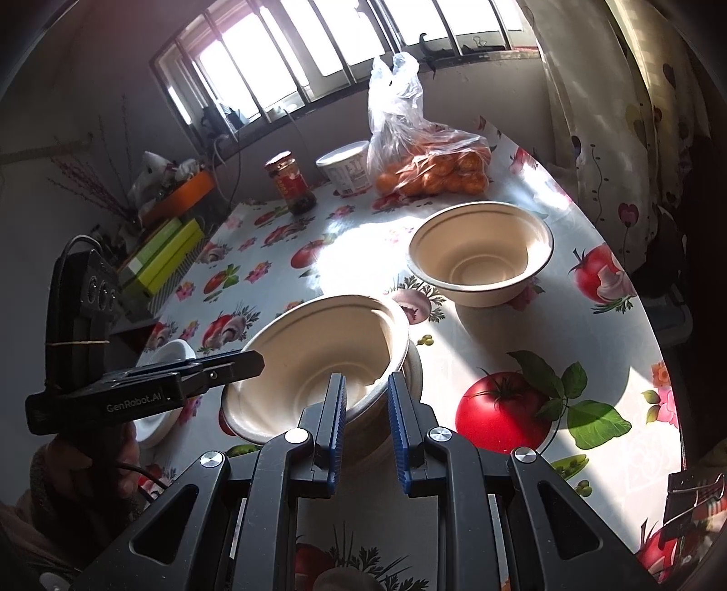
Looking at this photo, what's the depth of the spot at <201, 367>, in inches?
5.9 in
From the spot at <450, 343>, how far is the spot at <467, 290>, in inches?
2.2 in
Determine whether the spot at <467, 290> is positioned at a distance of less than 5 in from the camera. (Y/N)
N
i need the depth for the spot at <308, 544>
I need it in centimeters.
14.4 cm
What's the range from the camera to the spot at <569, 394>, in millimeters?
149 mm
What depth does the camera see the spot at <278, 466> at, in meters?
0.065 m
